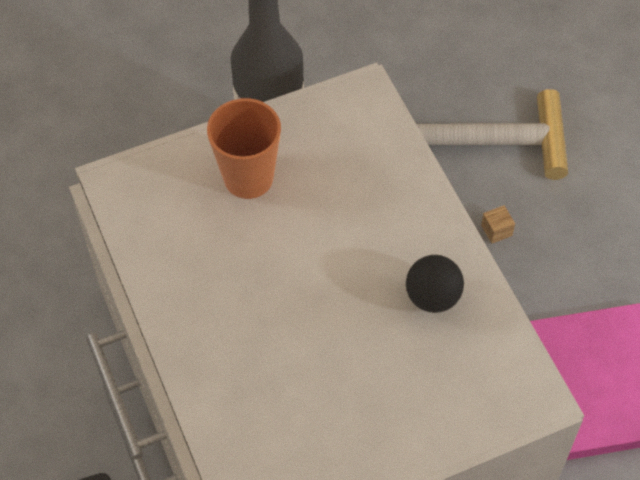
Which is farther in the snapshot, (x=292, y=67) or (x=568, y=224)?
(x=568, y=224)

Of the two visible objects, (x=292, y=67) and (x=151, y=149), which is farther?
(x=292, y=67)

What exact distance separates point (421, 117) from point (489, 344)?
18.44 inches

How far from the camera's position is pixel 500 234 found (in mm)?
1483

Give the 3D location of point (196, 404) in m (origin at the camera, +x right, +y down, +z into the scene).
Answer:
(-0.107, 0.142, 1.153)

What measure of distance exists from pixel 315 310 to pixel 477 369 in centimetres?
15.4

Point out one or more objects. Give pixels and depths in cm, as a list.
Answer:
- hammer [513, 134]: 154.2 cm
- block [498, 224]: 147.6 cm

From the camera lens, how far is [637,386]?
1.38 m

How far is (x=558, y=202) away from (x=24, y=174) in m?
0.61

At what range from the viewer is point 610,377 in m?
1.39

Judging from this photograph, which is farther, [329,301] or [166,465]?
[166,465]

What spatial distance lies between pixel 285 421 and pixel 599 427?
1.250 ft

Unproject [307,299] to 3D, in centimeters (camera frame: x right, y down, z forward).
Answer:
(-1.1, 5.4, 120.5)

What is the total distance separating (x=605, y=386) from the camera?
54.37 inches

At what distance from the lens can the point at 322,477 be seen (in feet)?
3.67

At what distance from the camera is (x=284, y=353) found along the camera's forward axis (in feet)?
3.86

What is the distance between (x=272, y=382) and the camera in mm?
1163

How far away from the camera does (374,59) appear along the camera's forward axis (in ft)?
5.34
